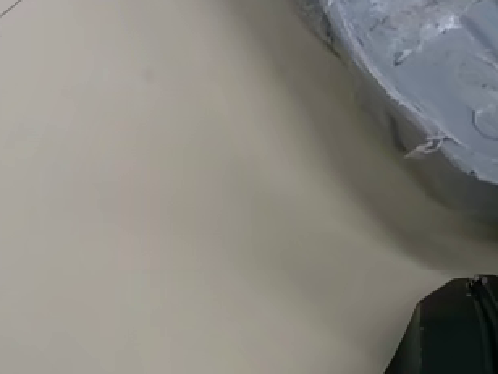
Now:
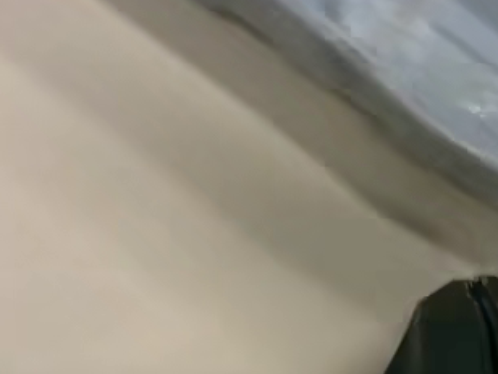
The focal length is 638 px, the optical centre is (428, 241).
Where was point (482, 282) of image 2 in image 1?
on the gripper
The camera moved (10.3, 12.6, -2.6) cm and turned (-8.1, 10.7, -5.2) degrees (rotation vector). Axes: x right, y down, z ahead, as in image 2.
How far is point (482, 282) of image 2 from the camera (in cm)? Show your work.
In image 1: it moves with the camera, so can't triangulate
Depth by eye ≈ 9.1 cm
